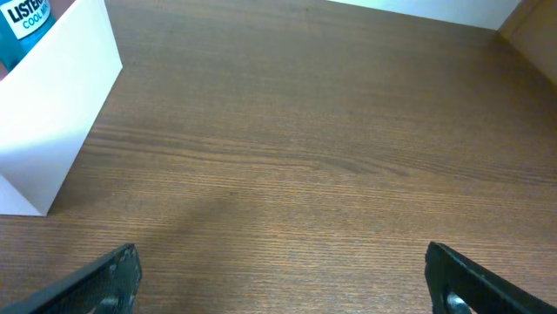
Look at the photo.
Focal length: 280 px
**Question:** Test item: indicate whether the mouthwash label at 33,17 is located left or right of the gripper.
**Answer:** Left.

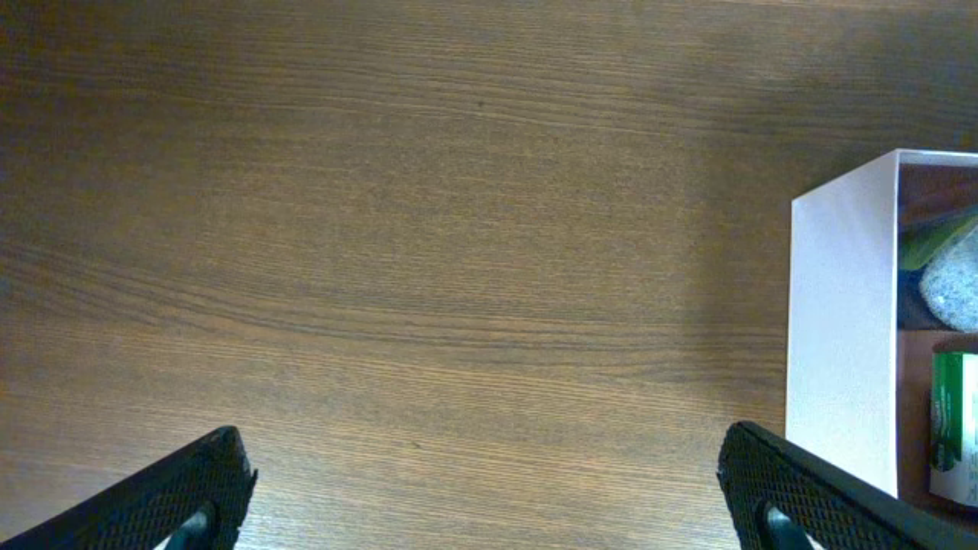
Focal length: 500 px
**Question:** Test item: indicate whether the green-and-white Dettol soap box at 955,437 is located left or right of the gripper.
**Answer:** Right.

